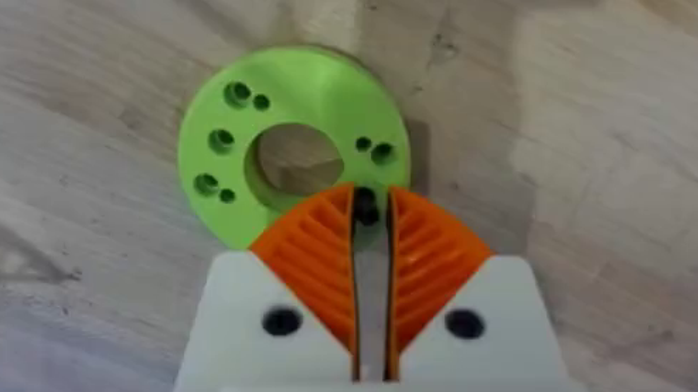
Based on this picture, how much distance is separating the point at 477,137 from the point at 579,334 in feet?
0.374

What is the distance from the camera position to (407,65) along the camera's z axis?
0.198 meters

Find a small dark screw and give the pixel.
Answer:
(363, 205)

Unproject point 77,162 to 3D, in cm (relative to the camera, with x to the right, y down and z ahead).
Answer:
(-11.3, -1.4, 21.7)

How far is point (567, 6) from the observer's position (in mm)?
188

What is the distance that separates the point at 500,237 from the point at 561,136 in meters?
0.050

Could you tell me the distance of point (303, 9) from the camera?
0.191 metres

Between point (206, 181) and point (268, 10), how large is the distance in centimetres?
6.9

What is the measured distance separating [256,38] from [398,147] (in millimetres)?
68

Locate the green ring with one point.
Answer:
(290, 146)

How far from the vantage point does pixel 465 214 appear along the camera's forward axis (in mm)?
223

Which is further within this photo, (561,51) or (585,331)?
(585,331)

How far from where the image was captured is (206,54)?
0.198m

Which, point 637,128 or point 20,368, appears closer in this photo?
point 637,128

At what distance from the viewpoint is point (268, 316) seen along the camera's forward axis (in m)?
0.144

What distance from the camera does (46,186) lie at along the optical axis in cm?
22.2

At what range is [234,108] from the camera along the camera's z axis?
0.187 m

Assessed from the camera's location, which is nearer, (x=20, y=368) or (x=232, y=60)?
(x=232, y=60)

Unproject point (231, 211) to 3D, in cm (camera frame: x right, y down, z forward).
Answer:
(-4.6, 0.6, 20.3)
